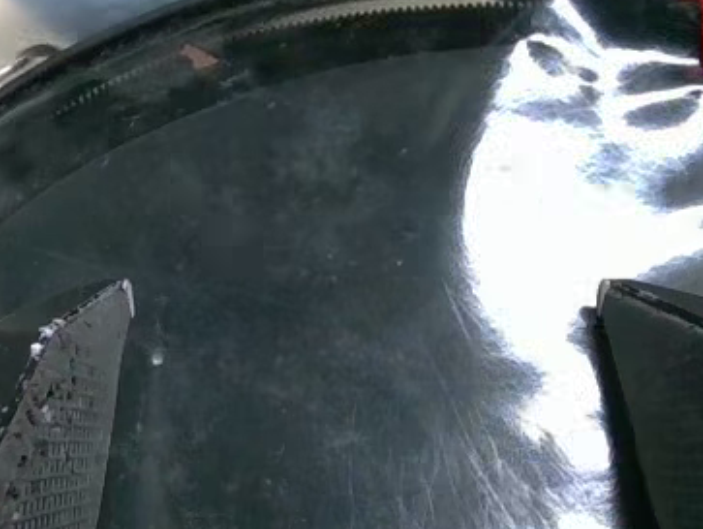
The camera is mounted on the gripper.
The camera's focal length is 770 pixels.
Q: How far into the scene is the point at <698, 208>, counting from the camera?
A: 11.5cm.
Q: Which one is more in the foreground, the point at <378, 382> or the point at <465, 49>?
A: The point at <378, 382>.
Q: Let me know the depth of the point at <361, 245>.
A: 11.5cm.
Q: How far are the point at <138, 276> and the point at <378, 382> from each other?
A: 4.1cm.
Q: Of the point at <533, 31> and the point at <266, 291>, which has the smaller depth?
A: The point at <266, 291>.
Q: how far away is the point at <138, 276> from the camera in this shot
A: 11.6cm.
